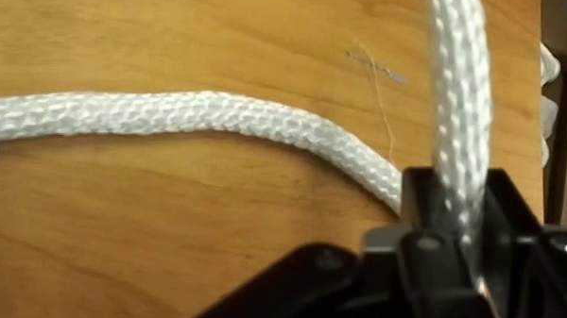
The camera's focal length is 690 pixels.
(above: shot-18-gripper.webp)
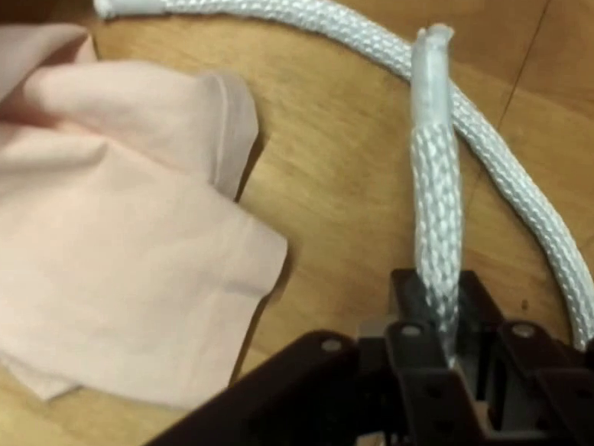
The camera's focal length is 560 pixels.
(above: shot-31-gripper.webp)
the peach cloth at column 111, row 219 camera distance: 21.6 cm
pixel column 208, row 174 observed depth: 21.8 cm
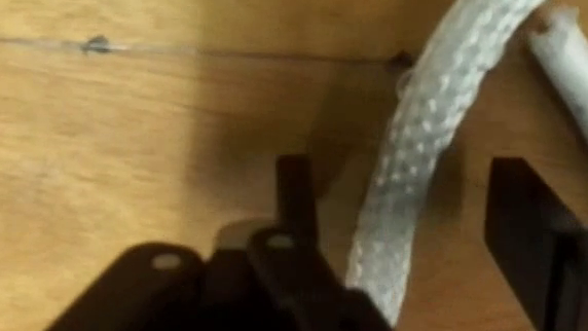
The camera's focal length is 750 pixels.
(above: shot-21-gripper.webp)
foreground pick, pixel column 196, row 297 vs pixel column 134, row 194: pixel column 196, row 297
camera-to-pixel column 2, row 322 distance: 19.2 cm
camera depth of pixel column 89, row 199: 18.1 cm
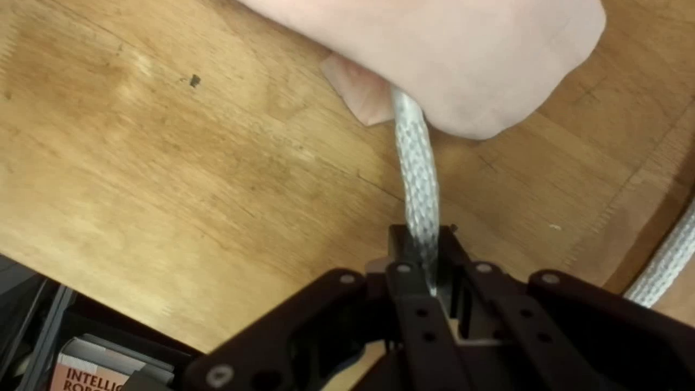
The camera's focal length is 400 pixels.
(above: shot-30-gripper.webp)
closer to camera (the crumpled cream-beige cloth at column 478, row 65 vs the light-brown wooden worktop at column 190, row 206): the crumpled cream-beige cloth
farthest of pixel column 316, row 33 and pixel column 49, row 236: pixel column 49, row 236
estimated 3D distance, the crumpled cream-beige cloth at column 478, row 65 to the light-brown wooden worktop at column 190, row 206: 16.7 cm
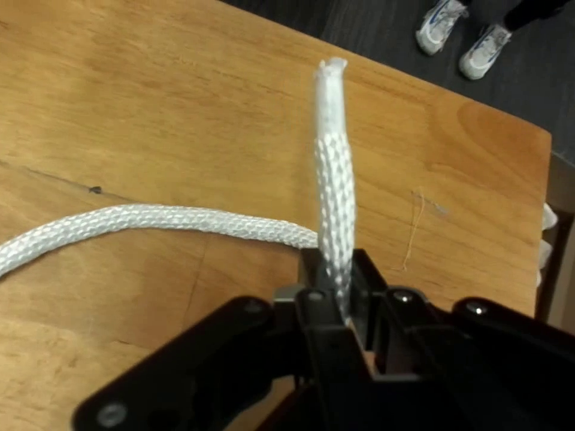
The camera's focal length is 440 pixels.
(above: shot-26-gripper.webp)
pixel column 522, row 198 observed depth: 33.3 cm
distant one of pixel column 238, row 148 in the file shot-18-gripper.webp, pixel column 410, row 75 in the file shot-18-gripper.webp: pixel column 410, row 75 in the file shot-18-gripper.webp
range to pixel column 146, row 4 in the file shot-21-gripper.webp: 16.5 cm
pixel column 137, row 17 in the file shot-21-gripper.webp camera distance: 16.6 cm
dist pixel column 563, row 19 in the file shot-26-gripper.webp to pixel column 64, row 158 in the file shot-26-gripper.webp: 206.9 cm
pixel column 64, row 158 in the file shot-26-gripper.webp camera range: 23.7 cm
